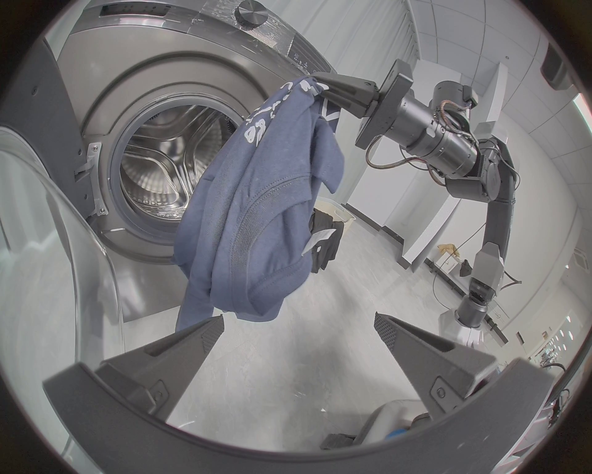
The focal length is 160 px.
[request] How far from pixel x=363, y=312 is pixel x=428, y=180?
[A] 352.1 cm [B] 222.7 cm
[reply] B
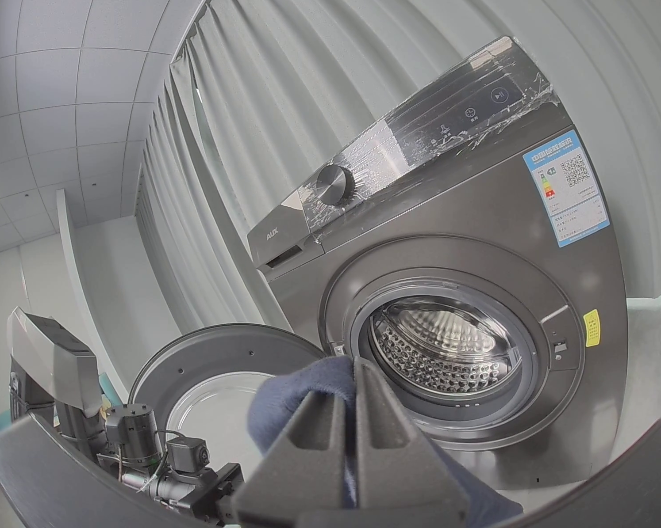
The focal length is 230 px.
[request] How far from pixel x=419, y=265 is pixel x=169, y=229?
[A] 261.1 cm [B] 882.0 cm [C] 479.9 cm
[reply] A
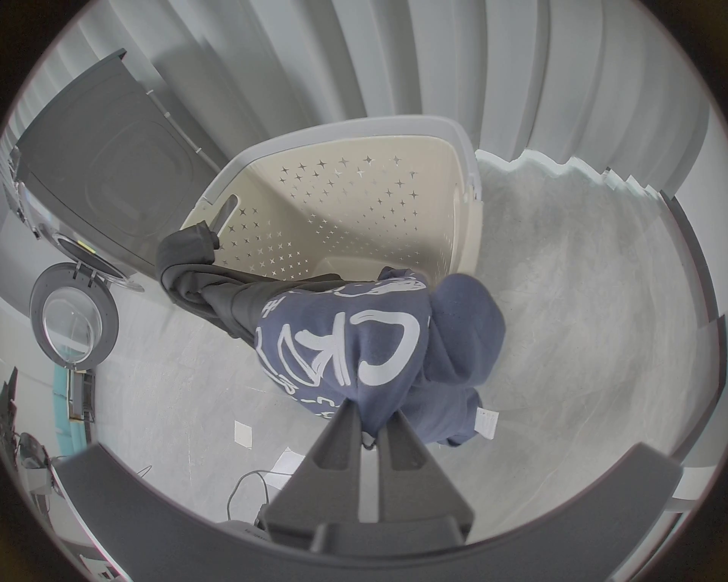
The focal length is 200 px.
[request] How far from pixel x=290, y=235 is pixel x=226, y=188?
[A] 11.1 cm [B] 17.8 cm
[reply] B
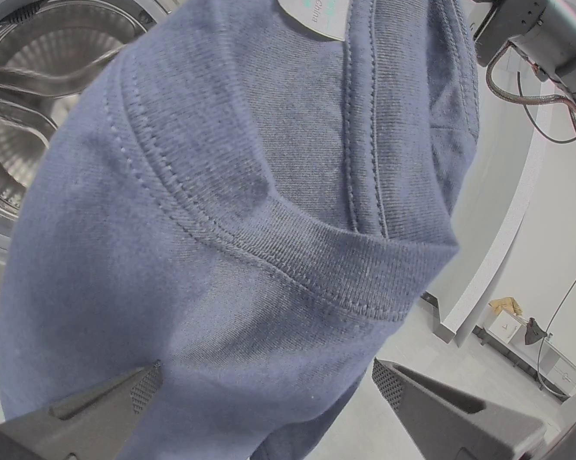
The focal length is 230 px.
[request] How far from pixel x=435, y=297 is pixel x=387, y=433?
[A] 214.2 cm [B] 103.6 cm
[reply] A
